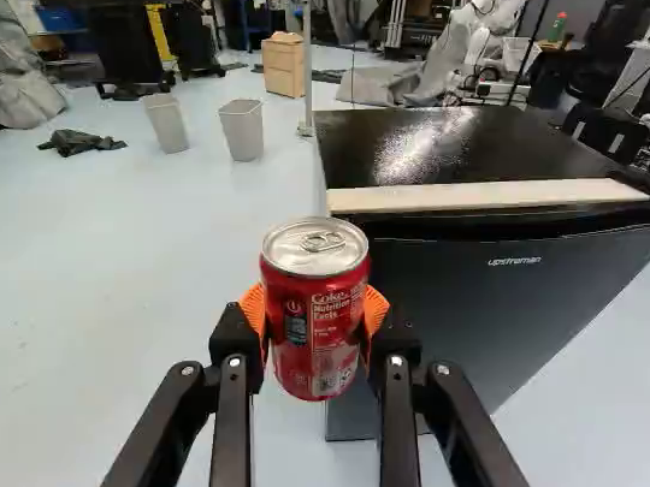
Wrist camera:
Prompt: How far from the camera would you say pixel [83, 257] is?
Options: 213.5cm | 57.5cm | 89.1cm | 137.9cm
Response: 137.9cm

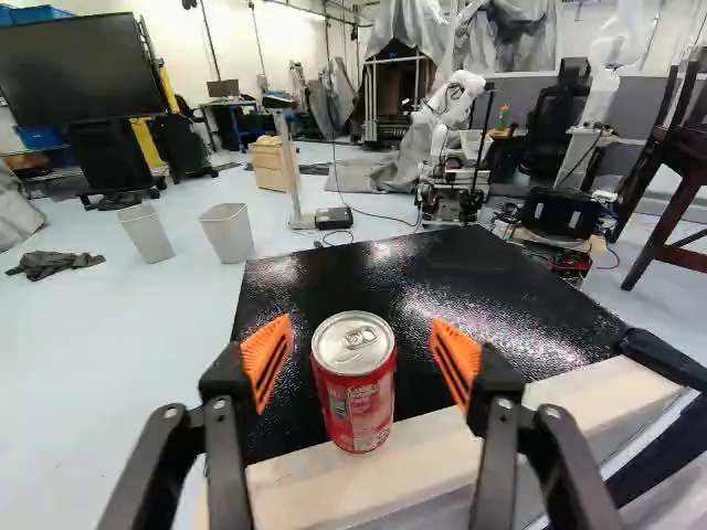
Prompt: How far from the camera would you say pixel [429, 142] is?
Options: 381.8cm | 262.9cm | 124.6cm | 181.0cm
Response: 262.9cm

